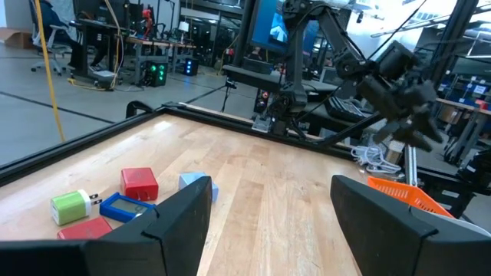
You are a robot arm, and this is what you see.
Would a gripper entering from the right border of the photo reach the red block @ 139,182 sooner than one entering from the left border?
Answer:
no
From the camera's perspective, if the gripper moves sideways to knock the light blue block @ 185,177 aside, is the gripper side closest to the light blue block @ 185,177 its right or left?
Answer:
left
